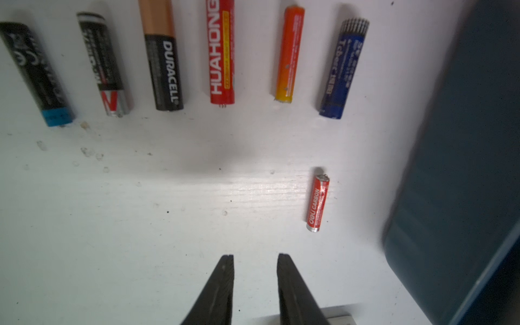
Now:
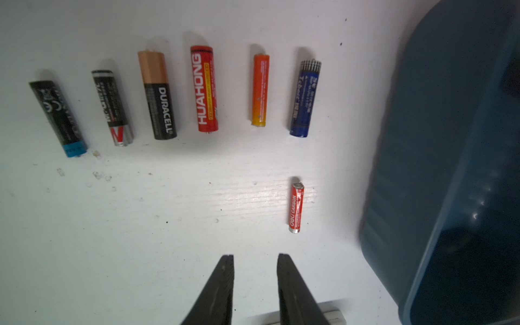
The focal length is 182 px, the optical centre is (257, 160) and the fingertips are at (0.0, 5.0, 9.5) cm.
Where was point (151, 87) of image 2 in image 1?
[153, 39]
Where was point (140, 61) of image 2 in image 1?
[140, 4]
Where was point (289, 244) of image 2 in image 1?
[304, 244]
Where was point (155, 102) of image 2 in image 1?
[157, 60]
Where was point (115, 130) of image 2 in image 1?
[107, 95]
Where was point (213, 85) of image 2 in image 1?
[232, 43]
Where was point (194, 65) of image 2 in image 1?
[209, 13]
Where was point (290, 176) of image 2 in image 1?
[313, 166]
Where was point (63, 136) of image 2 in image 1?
[41, 98]
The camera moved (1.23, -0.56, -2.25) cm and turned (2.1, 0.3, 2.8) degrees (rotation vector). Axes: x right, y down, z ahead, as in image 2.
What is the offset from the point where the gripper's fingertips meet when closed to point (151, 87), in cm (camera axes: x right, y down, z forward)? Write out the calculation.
In image 1: (153, 39)
Lens distortion: small
Corrected for the turn = (153, 39) rotated by (-2.1, -0.3, -2.8) degrees = (149, 53)
Shift in y = 53 - 87 = -34 px
Pixels from centre = 53 - 160 = -107 px
Depth = (focal length * move down - pixels from centre * move ahead) / shift = (182 * (-0.56) - (-107) * (-2.25)) / (-34) = (-101.92 - 240.75) / (-34) = -342.67 / (-34) = 10.1 cm
Right of the camera ~ -5.9 cm
Down from the camera ~ -3.8 cm
From the fingertips = (right, down, depth) - fingertips = (-5.9, -3.8, 10.1) - (0.0, 5.0, 9.5) = (-5.9, -8.8, 0.6) cm
Would closing now pinch that exact spot? no
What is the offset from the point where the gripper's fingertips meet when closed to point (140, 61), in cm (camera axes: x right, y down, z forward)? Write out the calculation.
In image 1: (140, 4)
Lens distortion: small
Corrected for the turn = (140, 4) rotated by (-2.1, -0.3, -2.8) degrees = (135, 20)
Shift in y = 20 - 61 = -41 px
Pixels from centre = 20 - 160 = -140 px
Depth = (focal length * move down - pixels from centre * move ahead) / shift = (182 * (-0.56) - (-140) * (-2.25)) / (-41) = (-101.92 - 315) / (-41) = -416.92 / (-41) = 10.2 cm
Right of the camera ~ -6.6 cm
Down from the camera ~ -5.2 cm
From the fingertips = (right, down, depth) - fingertips = (-6.6, -5.2, 10.2) - (0.0, 5.0, 9.5) = (-6.6, -10.2, 0.7) cm
Would closing now pinch that exact spot? no
